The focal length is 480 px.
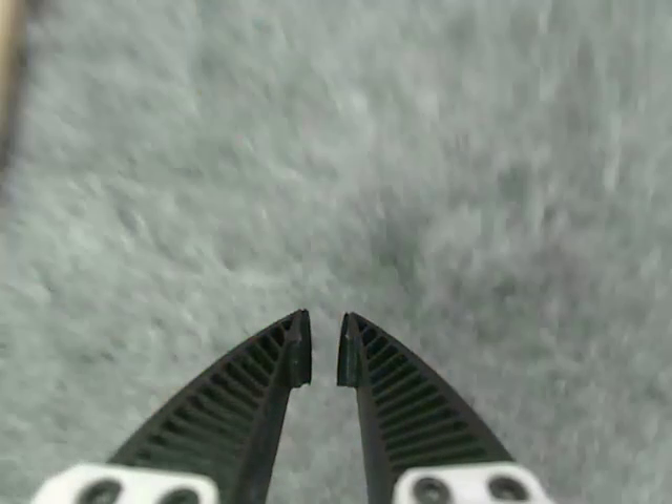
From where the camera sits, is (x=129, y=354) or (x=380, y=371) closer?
(x=380, y=371)

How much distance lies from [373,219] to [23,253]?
10.7 centimetres

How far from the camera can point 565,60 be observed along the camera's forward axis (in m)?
0.155

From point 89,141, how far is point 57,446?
95mm

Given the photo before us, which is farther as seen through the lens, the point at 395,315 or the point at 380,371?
the point at 395,315

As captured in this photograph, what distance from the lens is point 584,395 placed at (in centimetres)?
16.3

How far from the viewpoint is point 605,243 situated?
161 mm

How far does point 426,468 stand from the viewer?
0.078m

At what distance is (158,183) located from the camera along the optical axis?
147 millimetres

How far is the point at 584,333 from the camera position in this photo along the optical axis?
162 millimetres

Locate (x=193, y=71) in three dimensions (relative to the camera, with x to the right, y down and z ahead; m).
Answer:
(-0.042, -0.053, 0.146)

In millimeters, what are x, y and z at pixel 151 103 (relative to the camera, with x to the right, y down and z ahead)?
(-55, -43, 146)

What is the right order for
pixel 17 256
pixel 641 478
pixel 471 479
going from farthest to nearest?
pixel 641 478 → pixel 17 256 → pixel 471 479

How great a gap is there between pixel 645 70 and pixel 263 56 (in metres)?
0.126

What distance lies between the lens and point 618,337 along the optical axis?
0.163 m

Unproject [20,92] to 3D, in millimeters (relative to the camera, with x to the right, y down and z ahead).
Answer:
(-92, -45, 142)

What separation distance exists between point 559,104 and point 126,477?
15.7 cm

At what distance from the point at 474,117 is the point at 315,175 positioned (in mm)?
55

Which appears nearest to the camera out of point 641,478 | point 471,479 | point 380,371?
point 471,479

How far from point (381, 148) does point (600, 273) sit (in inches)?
3.35

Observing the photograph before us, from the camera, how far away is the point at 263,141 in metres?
0.149

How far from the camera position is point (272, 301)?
152 mm

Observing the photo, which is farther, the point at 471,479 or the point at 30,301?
the point at 30,301
